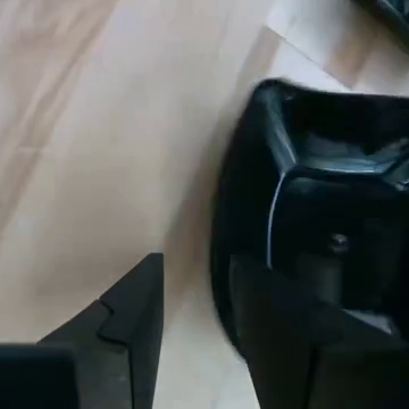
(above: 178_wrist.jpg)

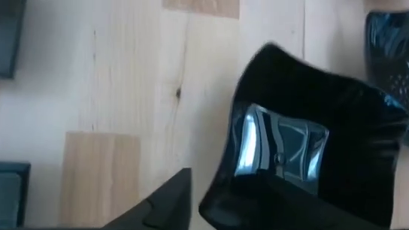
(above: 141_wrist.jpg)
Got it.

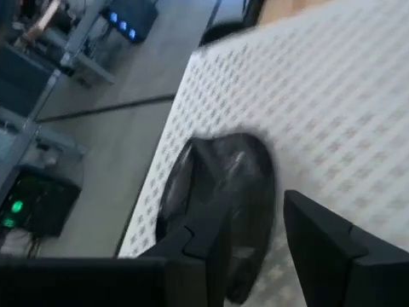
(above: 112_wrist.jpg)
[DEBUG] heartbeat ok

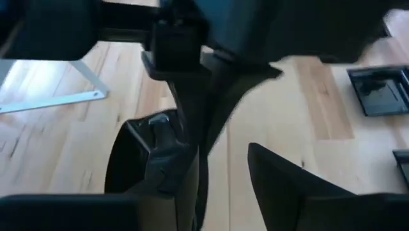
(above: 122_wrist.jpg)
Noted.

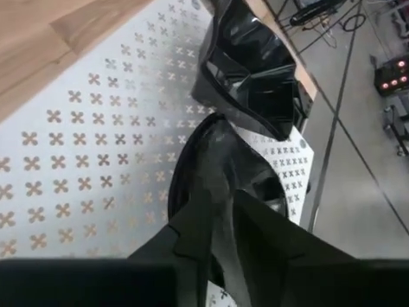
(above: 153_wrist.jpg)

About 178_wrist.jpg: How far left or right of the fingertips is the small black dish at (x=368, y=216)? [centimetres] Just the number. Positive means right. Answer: 5.8
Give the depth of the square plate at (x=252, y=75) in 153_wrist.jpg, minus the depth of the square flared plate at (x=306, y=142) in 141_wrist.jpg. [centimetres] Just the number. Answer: 12.5
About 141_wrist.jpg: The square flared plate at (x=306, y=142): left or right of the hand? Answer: right
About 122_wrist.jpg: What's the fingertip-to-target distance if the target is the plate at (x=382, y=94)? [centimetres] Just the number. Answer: 22.3
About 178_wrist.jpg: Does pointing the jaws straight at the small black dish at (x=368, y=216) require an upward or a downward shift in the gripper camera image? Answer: up
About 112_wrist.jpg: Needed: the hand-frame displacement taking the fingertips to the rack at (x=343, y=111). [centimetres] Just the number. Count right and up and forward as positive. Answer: 5.4, 2.5, 6.4
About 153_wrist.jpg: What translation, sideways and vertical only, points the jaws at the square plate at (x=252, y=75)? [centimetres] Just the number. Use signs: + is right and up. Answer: 3.7, 3.3
